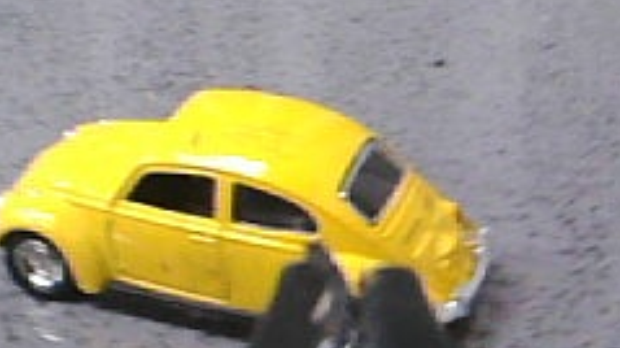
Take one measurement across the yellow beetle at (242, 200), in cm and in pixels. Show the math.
True size ≈ 10.0 cm
Edge pixels: (17, 184), (467, 217)
Apparent size = √((467 - 17)² + (217 - 184)²) = 451 px
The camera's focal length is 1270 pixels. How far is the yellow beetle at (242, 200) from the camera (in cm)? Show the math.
Distance = focal length × true size / apparent size = 1270 × 10.0 / 451 = 28.2 cm
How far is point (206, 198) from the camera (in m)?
0.262
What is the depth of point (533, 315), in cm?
27.6
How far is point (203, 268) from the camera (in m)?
0.266
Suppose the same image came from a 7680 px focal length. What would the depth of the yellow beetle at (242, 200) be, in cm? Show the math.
Distance = focal length × true size / apparent size = 7680 × 10.0 / 451 = 170.3 cm
